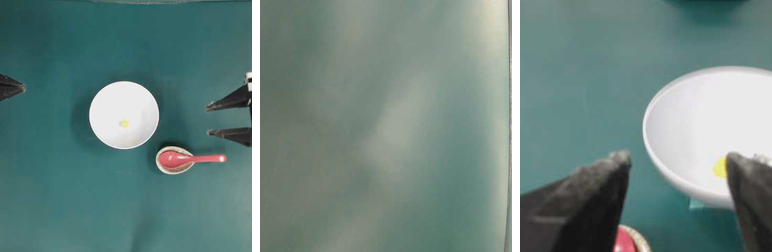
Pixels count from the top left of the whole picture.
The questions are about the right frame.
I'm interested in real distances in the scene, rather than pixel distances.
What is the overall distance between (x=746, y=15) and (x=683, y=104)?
0.280 meters

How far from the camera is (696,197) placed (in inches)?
12.24

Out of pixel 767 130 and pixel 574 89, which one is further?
pixel 574 89

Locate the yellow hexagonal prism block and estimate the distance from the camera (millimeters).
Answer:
(719, 167), 382 millimeters

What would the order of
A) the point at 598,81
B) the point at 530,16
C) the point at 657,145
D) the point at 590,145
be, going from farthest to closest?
the point at 530,16 > the point at 598,81 > the point at 590,145 > the point at 657,145

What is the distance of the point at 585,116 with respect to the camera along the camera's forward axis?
47.8 cm

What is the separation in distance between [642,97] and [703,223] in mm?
183

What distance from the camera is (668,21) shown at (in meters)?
0.630

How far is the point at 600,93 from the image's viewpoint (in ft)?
1.669

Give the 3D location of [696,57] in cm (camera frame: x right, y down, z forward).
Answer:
(6.1, -8.3, 55.3)

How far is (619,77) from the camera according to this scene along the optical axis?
1.746 feet

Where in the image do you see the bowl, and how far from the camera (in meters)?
(740, 133), 0.417 meters

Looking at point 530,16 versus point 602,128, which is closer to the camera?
point 602,128

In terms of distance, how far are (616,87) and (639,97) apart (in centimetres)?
3.4

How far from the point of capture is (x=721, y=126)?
1.369 ft

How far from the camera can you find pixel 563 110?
48.9 cm

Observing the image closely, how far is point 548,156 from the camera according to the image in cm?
43.5

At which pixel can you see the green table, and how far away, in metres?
(558, 80), 0.536 metres

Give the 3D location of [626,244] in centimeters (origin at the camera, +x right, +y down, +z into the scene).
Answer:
(-1.3, 8.1, 30.3)

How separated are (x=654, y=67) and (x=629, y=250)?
28.8 centimetres
